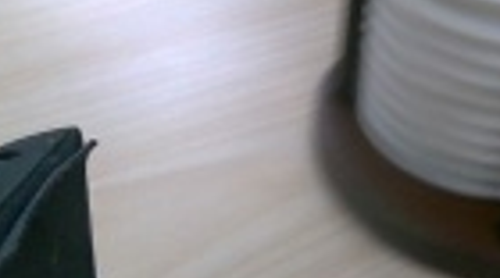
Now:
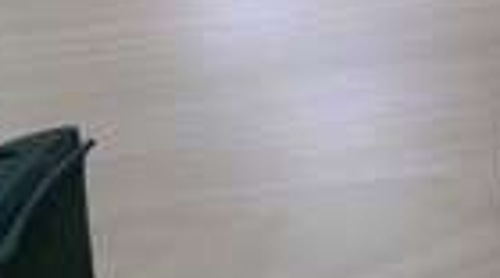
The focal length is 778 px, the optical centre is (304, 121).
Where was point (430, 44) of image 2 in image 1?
[232, 13]
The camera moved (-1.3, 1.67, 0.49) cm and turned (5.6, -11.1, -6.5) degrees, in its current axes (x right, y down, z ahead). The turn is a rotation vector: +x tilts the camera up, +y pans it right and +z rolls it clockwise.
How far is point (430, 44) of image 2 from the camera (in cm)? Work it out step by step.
Same point in image 1: (232, 13)
Lens distortion: small
Corrected for the turn = (232, 13) rotated by (-5.6, 11.1, 6.5) degrees = (391, 91)
Shift in y = 91 - 44 = 47 px
Pixels from centre = 91 - 121 = -30 px
Depth = (focal length * move down - pixels from centre * move ahead) / shift = (778 * 1.67 - (-30) * 0.49) / 47 = (1299.26 - (-14.7)) / 47 = 1313.96 / 47 = 28.0 cm
